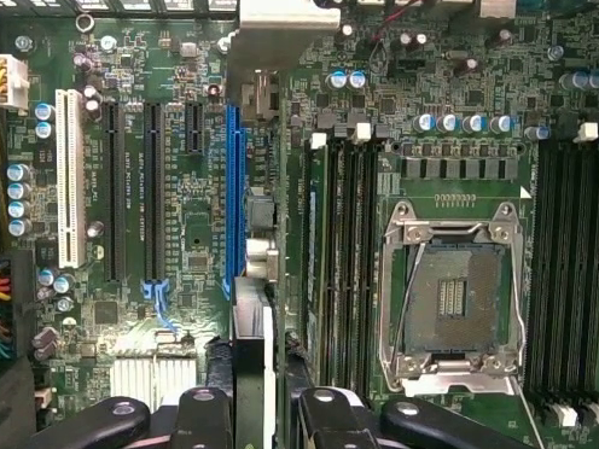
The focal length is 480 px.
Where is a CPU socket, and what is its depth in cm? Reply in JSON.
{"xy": [452, 331], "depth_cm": 25.3}
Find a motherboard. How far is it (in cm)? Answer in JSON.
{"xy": [430, 162], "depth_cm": 23.9}
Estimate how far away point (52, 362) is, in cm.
24.9
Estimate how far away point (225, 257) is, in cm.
24.8
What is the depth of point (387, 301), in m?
0.251
